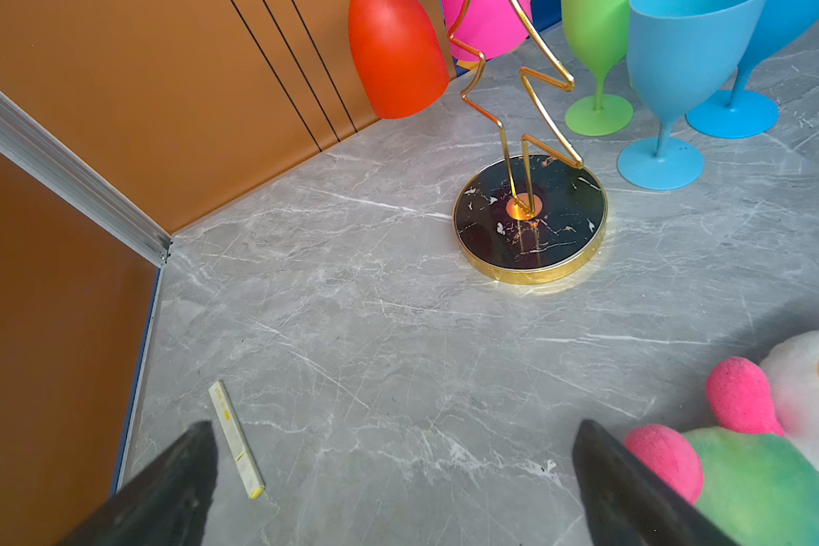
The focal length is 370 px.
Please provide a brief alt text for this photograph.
A robot gripper's view of a grey marbled surface with colourful items around its edges.
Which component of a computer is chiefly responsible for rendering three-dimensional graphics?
The graphics processing unit (GPU)
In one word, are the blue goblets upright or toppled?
Upright
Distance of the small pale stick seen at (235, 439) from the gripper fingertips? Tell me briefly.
Close to 343 millimetres.
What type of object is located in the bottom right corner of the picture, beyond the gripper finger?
A plush toy
